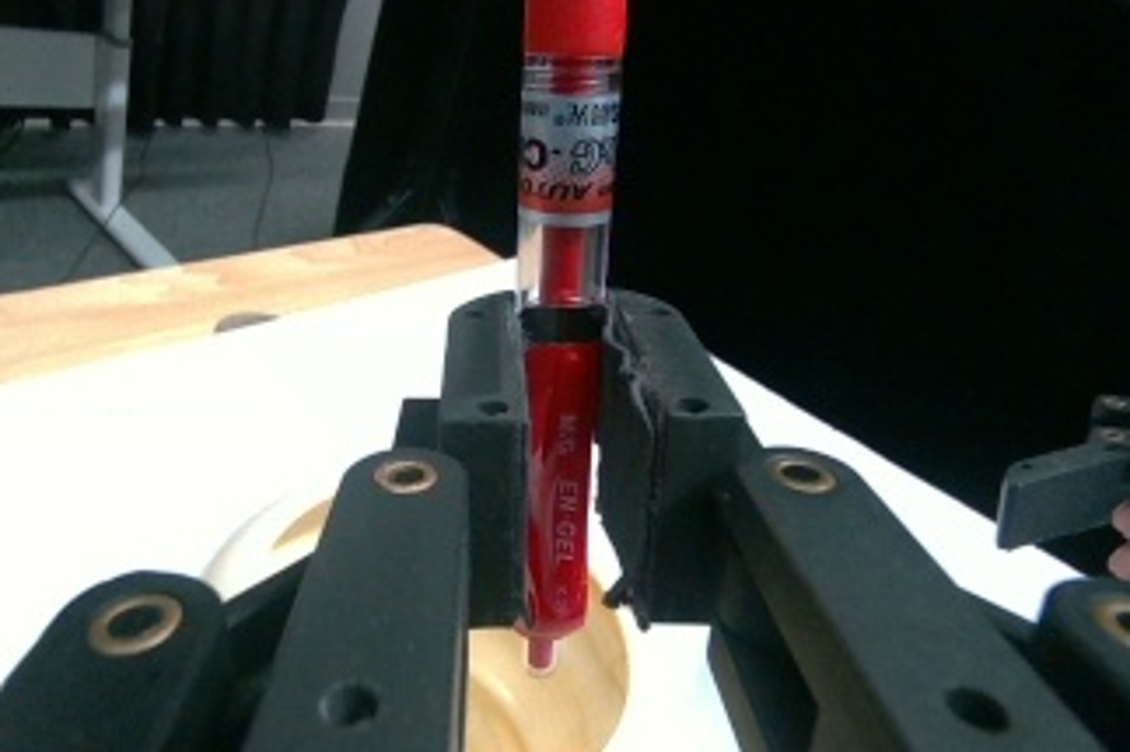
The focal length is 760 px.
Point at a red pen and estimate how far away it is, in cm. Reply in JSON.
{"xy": [565, 134], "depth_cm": 8.9}
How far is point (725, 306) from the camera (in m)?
1.16
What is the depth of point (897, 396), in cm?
102.8
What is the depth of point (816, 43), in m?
1.03
